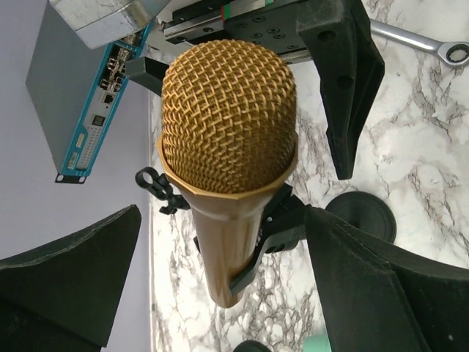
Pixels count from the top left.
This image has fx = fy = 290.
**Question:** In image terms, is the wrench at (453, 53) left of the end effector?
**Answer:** No.

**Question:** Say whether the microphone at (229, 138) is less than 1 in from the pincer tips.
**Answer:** No.

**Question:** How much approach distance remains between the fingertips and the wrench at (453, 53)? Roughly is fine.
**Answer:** 12 in.

